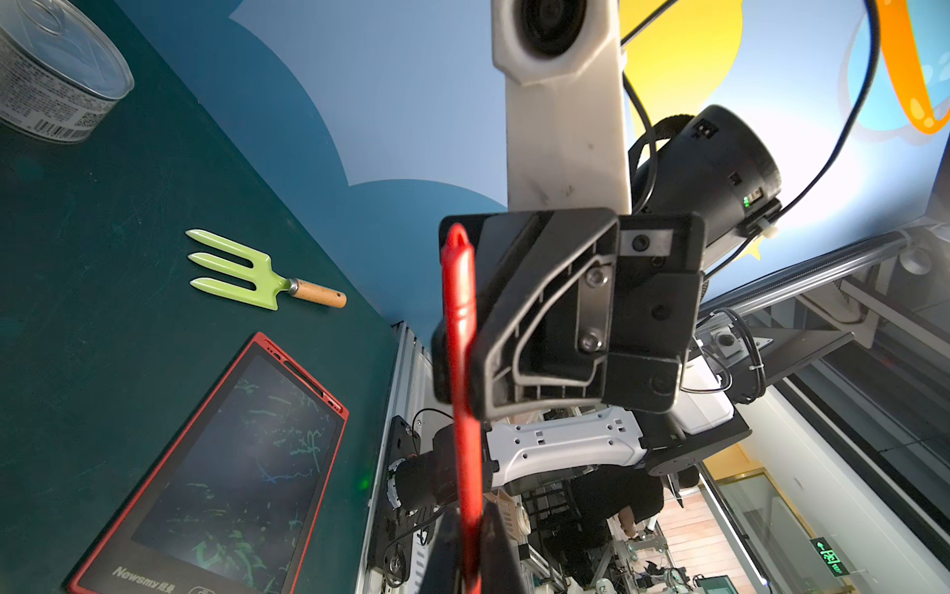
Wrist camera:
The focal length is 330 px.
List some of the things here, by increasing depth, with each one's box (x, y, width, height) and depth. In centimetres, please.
1. red LCD writing tablet: [69, 334, 279, 260], 26.7 cm
2. green garden fork: [186, 229, 161, 81], 38.1 cm

